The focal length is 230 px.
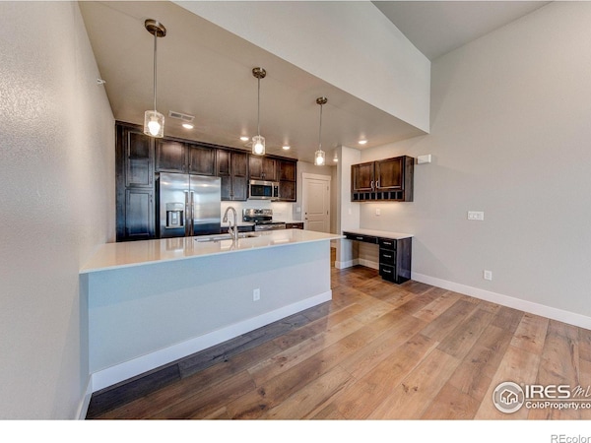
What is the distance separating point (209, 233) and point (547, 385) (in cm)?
443

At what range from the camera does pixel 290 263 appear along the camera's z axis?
262 centimetres

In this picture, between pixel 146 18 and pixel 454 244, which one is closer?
pixel 146 18

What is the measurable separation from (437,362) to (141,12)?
134 inches

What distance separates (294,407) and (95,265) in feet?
5.13

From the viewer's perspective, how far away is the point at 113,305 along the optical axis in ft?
5.46

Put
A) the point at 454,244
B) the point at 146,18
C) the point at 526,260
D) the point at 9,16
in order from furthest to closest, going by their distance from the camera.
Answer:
the point at 454,244, the point at 526,260, the point at 146,18, the point at 9,16

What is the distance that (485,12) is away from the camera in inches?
105

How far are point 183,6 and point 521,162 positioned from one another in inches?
149

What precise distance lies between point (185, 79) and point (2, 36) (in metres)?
1.78

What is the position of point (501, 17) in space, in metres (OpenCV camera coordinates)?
(2.53, -2.50, 2.73)

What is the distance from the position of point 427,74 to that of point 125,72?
4.03 m

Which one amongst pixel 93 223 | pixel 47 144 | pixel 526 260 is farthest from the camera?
pixel 526 260

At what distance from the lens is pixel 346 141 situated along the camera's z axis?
4162 millimetres

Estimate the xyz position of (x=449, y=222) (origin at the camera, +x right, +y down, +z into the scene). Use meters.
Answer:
(2.38, 0.02, 3.44)

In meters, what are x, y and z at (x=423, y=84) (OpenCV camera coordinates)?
(1.95, -2.10, 3.42)

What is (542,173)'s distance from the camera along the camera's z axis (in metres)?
2.61

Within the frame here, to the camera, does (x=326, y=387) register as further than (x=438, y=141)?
No

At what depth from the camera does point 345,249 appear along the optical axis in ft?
15.0

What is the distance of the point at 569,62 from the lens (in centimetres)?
242

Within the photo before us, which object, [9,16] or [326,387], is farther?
[326,387]

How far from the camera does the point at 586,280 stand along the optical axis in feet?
7.79

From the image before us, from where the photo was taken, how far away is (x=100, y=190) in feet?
7.37
